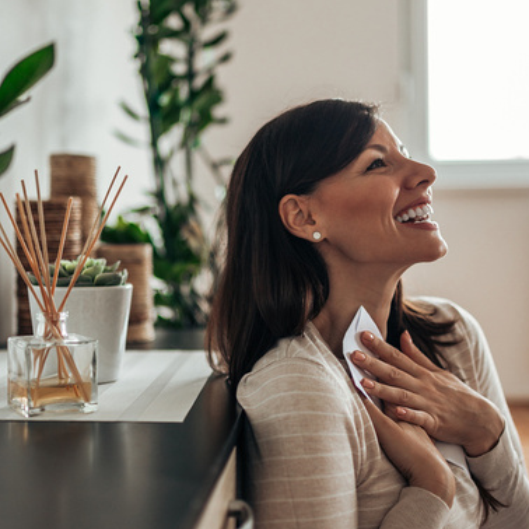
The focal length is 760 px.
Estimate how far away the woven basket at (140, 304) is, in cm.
151.5
